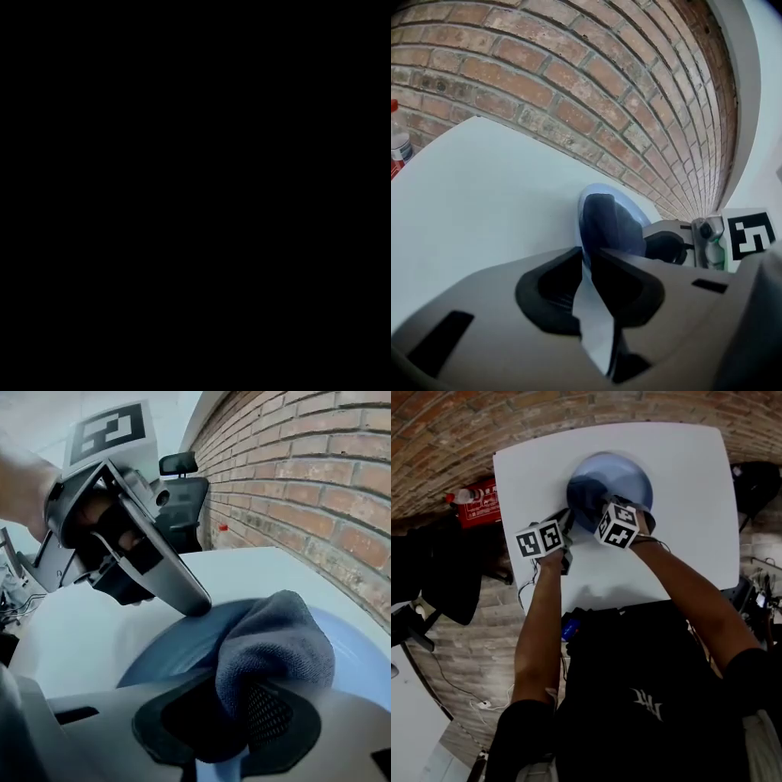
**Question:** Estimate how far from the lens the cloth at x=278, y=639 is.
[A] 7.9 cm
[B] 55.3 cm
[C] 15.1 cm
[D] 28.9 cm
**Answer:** A

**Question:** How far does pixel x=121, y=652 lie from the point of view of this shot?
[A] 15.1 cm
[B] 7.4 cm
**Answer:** A

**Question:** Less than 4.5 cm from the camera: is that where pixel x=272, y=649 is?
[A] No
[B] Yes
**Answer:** A

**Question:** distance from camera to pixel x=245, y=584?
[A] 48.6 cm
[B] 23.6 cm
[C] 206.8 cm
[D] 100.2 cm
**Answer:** B

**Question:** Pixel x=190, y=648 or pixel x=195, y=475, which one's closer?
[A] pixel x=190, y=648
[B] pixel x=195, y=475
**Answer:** A

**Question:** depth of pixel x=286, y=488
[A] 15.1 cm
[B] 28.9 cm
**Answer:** B

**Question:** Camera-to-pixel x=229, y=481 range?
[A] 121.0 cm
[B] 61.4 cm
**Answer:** B

